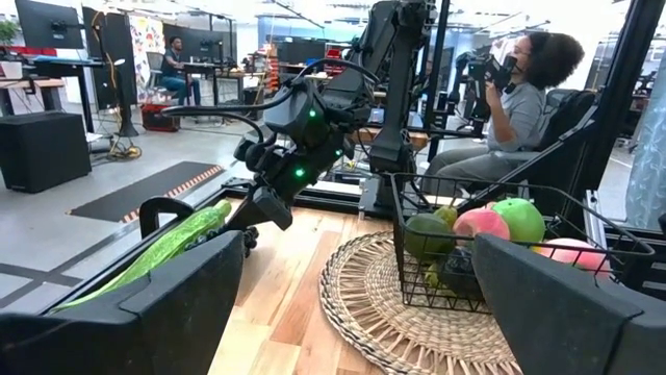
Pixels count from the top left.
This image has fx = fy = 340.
Query: Point <146, 277> or point <401, 264>: which one is farther away from the camera?
Result: point <401, 264>
Query: Give the depth of point <220, 151> relative to the camera. Measure in metres. Number only.
Result: 3.99
Query: What is the true 3D distance from point <146, 277> to point <401, 264>? Measure in metres. Number only.
Result: 0.43
